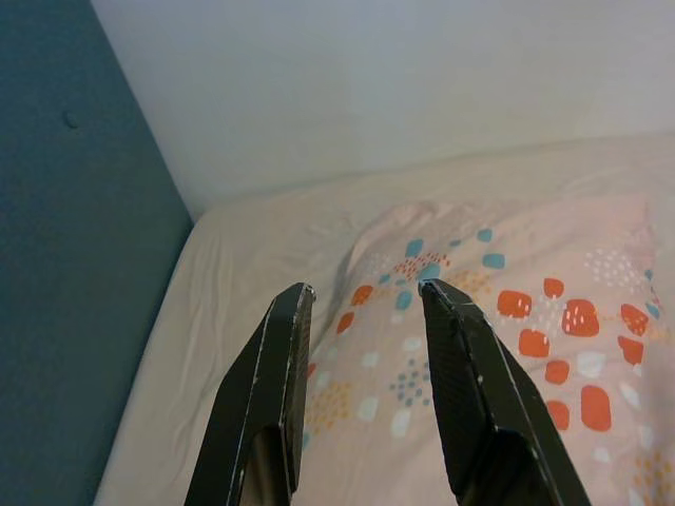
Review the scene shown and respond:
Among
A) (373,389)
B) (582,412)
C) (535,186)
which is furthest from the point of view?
(535,186)

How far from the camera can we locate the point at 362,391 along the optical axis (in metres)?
0.392

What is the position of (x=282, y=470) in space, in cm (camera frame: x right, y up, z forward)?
(-1.0, -3.7, 7.2)

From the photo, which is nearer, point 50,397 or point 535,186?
point 50,397

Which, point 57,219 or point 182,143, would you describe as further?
point 182,143

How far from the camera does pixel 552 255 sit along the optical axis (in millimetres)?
448

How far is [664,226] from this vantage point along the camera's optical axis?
2.042 feet

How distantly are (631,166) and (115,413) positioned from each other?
98.1 cm

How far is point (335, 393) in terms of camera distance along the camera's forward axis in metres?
0.408

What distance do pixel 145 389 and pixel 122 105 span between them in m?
0.468

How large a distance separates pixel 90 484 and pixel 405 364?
43.0cm

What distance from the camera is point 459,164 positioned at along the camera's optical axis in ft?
2.888

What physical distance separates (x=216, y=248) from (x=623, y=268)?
669 millimetres

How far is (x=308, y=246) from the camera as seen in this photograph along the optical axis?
0.796 metres

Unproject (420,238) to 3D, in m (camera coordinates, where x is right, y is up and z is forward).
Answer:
(0.107, 0.025, 0.550)

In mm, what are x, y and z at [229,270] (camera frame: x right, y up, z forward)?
(-204, -23, 785)

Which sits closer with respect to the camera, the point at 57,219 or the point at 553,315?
the point at 553,315

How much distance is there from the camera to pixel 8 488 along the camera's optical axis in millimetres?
408

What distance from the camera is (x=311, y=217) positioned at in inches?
33.37

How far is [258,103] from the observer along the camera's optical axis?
0.805 m

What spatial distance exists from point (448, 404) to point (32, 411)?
0.513 meters

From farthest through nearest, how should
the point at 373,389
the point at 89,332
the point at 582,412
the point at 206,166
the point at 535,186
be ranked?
the point at 206,166 → the point at 535,186 → the point at 89,332 → the point at 373,389 → the point at 582,412

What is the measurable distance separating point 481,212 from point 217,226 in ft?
1.802
